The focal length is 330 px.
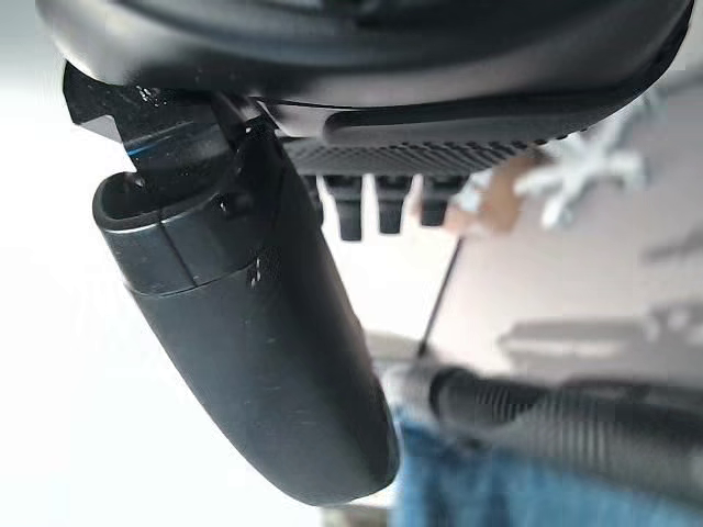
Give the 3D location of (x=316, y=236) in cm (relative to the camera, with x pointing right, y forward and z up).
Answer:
(-0.7, 7.2, 0.8)

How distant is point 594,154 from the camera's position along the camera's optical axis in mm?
908

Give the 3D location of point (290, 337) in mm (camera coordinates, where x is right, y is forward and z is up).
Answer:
(-12, 68, -13)

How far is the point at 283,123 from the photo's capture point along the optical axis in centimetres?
6.5

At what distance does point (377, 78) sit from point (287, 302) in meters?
0.042

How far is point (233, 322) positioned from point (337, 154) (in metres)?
0.047

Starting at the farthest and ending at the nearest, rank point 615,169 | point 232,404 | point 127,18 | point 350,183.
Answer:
1. point 615,169
2. point 350,183
3. point 232,404
4. point 127,18

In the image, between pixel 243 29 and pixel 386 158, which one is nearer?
pixel 243 29

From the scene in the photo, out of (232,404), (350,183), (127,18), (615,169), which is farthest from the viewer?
(615,169)

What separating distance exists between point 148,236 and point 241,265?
0.048 ft

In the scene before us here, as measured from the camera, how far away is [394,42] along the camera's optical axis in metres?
0.043

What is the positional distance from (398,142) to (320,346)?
0.045 metres

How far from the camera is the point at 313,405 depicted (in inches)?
2.93

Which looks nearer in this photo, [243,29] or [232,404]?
[243,29]

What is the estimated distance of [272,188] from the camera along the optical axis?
0.063m

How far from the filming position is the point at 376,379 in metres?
0.088

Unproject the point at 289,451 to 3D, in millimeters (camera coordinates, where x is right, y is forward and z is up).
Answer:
(-15, 80, -43)

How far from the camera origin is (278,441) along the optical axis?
7.8cm

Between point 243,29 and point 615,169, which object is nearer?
point 243,29

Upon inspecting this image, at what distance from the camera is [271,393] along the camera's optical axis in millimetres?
71

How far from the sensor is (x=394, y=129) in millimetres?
59

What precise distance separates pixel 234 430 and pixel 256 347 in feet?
0.072

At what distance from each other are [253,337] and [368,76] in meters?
0.050
